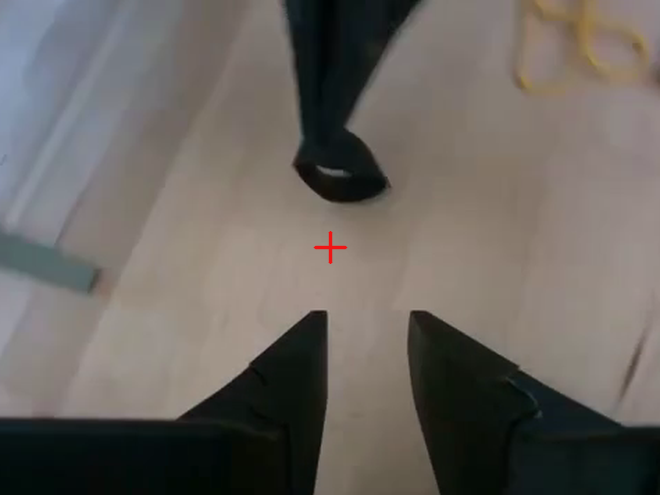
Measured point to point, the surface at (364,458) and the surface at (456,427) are 12.7 cm apart.
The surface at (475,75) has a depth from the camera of 22.8 cm.
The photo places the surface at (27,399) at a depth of 23.0 cm.
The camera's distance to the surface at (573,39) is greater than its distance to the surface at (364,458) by 3.3 cm.
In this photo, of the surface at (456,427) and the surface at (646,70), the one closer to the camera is the surface at (456,427).
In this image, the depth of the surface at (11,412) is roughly 23.0 cm.
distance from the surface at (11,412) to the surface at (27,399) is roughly 1.0 cm
